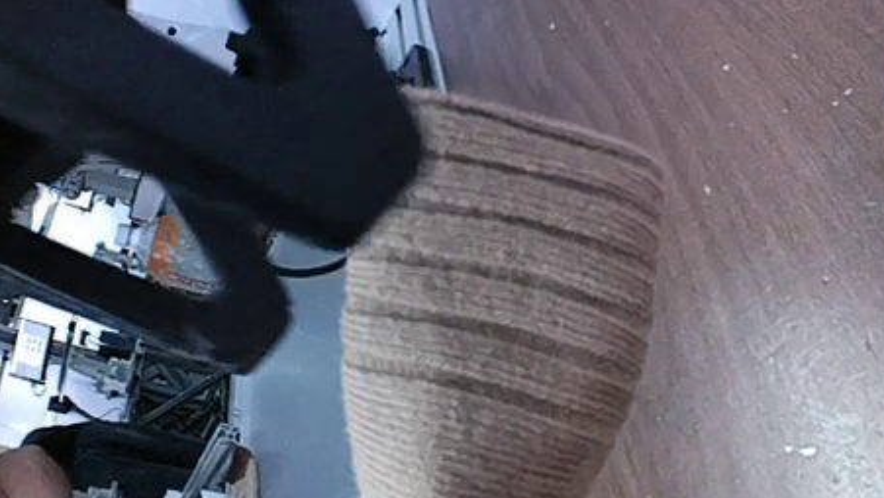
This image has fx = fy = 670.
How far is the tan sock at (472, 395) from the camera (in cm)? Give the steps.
Actual size ~ 3.3 cm
Opposite edges: (346, 374), (622, 422)
Apparent size = sqrt((622 - 346)**2 + (422 - 374)**2) = 280 px
Distance from the camera = focal length * actual size / apparent size = 670 * 3.3 / 280 = 7.9 cm
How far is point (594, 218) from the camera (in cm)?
7.7
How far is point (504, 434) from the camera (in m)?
0.070
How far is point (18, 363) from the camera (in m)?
2.924
